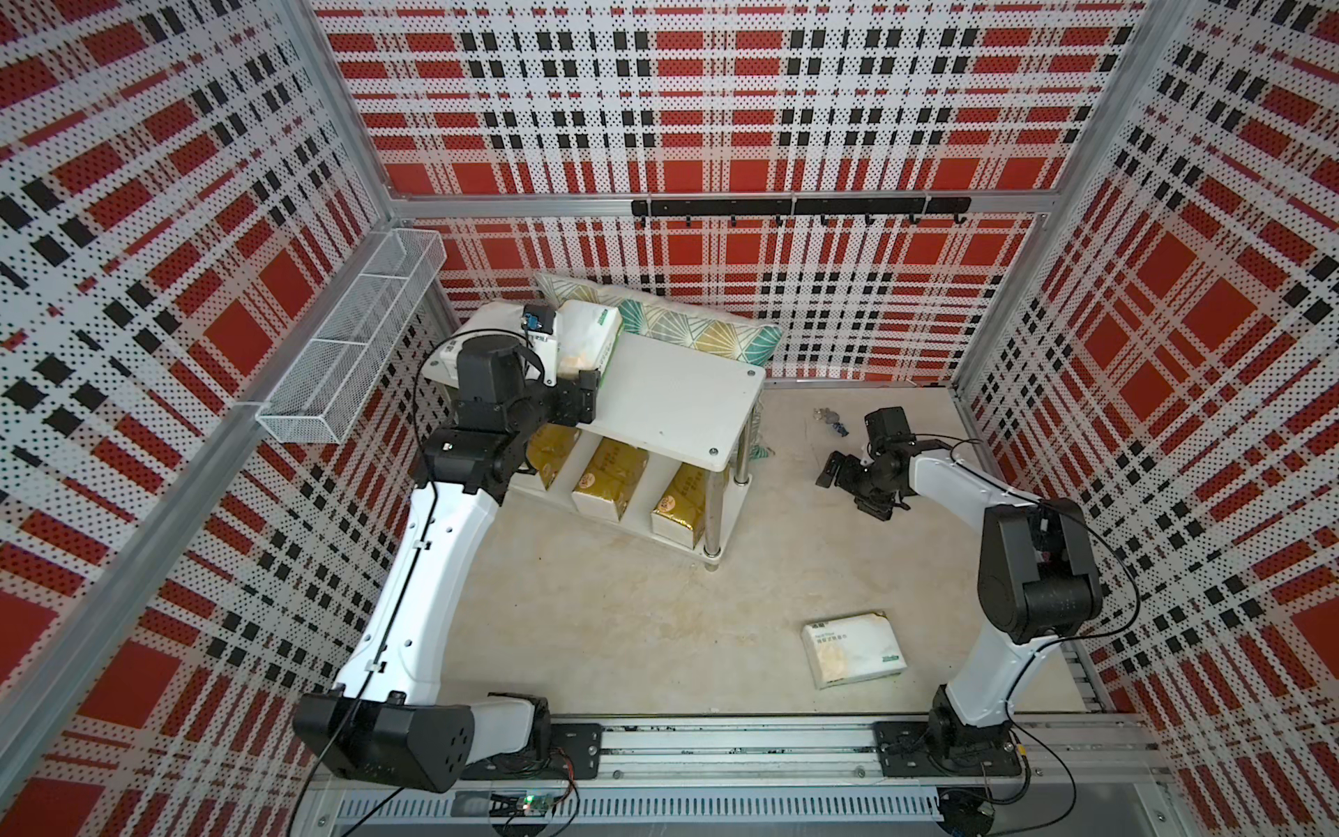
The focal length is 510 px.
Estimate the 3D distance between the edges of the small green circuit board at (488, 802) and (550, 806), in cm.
10.8
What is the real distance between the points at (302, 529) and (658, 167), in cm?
79.1
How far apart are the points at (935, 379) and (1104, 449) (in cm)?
46.2
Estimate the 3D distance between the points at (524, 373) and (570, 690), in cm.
55.1
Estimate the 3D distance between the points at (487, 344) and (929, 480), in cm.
56.0
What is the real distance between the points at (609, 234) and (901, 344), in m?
0.71
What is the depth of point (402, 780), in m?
0.40
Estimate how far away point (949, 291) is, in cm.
109.1
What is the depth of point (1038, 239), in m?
0.95
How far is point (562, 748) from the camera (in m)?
0.75
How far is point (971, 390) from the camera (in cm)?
124.6
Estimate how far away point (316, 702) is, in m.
0.38
